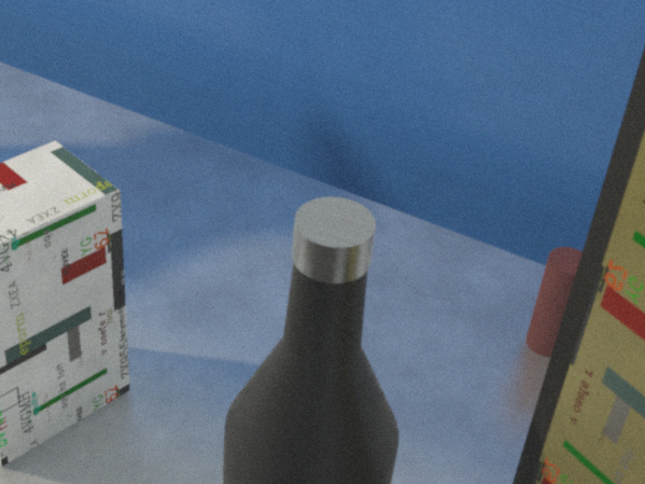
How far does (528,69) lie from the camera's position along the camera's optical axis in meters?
0.86

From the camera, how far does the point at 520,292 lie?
83.5cm

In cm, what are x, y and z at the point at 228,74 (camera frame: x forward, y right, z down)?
(101.5, -8.8, -15.7)

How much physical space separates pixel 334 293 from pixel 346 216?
0.03 metres

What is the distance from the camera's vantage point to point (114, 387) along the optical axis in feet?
2.33

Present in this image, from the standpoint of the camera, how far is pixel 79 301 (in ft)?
2.10

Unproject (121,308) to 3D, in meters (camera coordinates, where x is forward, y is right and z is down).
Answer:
(0.674, -0.126, 0.042)

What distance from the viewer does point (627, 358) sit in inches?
14.24

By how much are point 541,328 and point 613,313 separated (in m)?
0.41

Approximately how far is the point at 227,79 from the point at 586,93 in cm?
34.4

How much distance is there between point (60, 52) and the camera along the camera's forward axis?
1.10m

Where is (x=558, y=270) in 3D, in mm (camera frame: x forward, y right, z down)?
(734, 161, 19)

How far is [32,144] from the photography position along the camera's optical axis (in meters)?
0.94

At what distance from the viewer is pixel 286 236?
0.86 meters

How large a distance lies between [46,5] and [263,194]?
344mm

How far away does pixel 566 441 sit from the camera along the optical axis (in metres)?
0.40
